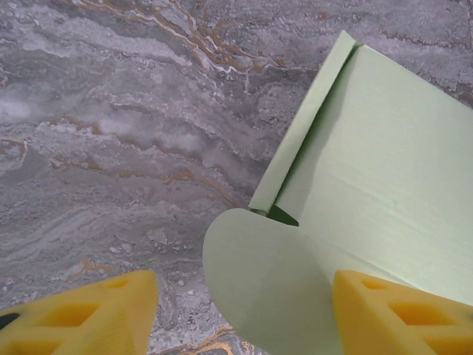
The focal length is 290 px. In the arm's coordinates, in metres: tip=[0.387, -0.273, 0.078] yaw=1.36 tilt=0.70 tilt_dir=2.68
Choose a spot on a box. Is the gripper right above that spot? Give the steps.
Box: at (377, 177)
Spot straight below the gripper: (244, 287)
Offset right in the picture ≈ 0.053 m
Offset up in the picture ≈ 0.038 m
Picture right, in the arm's axes = (cos(yaw), sin(yaw)) = (cos(1.36), sin(1.36)) = (0.209, 0.978)
Picture up, in the arm's axes = (-sin(yaw), cos(yaw)) = (-0.978, 0.209)
Move = offset right * picture right + offset up * picture up = 0.053 * (0.209, 0.978) + 0.038 * (-0.978, 0.209) = (-0.026, 0.060) m
New position = tip + move = (0.387, -0.273) + (-0.026, 0.060) = (0.361, -0.213) m
Length of the move = sqrt((-0.026)^2 + 0.060^2) = 0.065 m
Lined up (within 0.02 m)? 0.065 >= 0.02, so no
